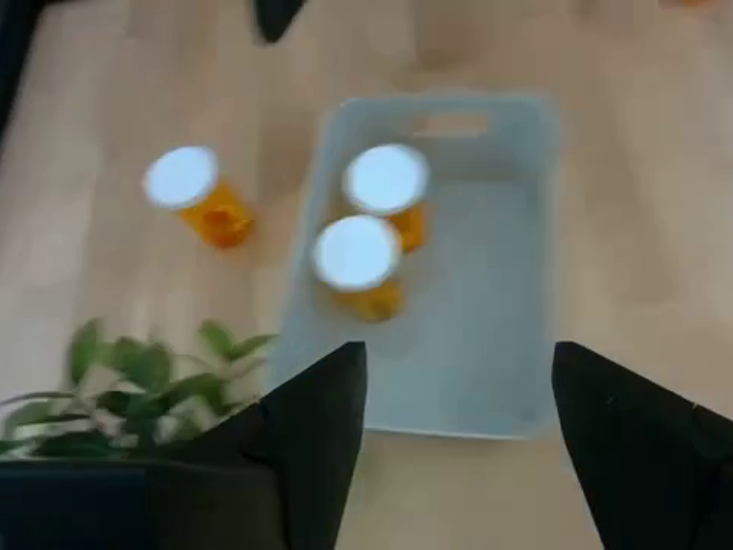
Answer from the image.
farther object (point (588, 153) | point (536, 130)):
point (588, 153)
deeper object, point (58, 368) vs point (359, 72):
point (359, 72)
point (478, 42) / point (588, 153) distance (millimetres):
140
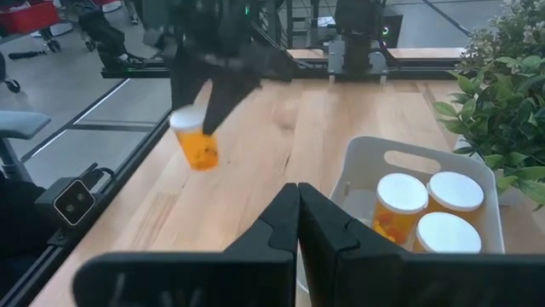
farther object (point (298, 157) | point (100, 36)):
point (100, 36)
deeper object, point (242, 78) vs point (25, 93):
point (25, 93)
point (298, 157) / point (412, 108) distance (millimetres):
261
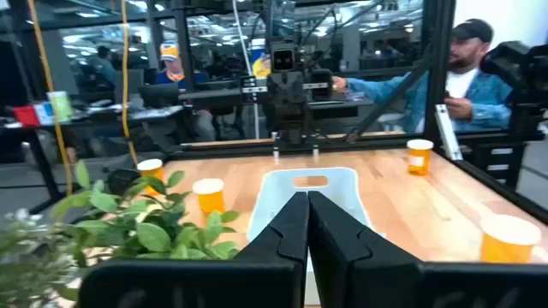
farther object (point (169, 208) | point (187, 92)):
point (187, 92)
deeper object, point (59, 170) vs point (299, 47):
point (59, 170)
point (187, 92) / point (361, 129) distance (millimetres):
673
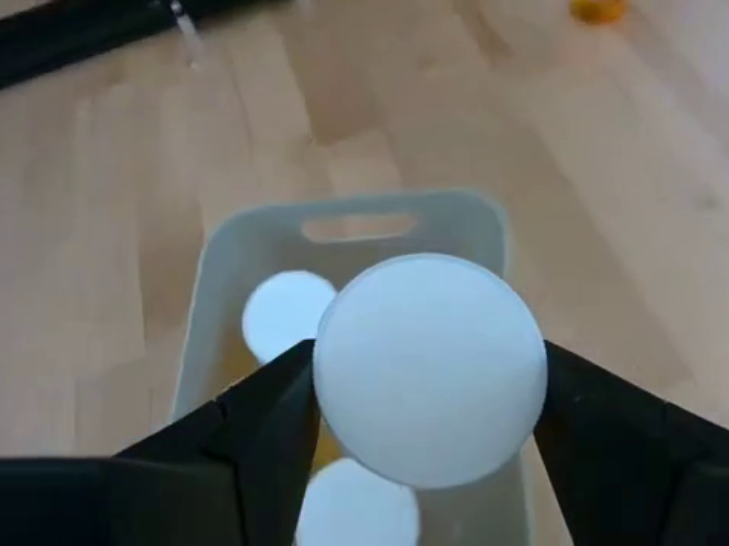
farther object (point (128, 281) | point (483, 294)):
point (128, 281)
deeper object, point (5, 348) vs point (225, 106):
point (225, 106)
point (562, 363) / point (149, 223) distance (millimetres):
315
